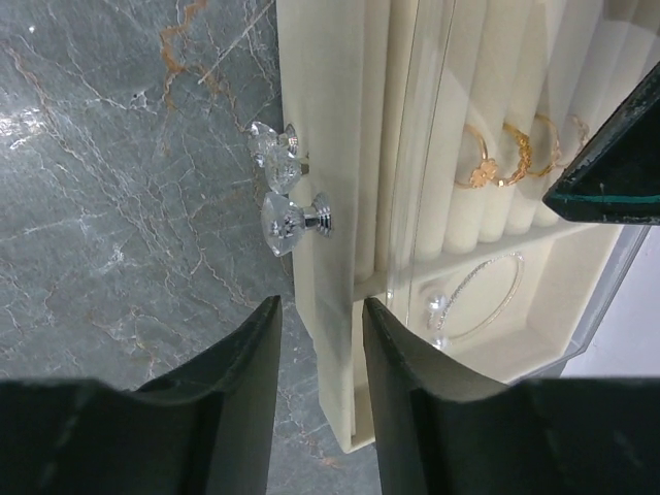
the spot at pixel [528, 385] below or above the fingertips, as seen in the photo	below
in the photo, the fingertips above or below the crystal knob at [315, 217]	below
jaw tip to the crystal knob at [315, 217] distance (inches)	1.3
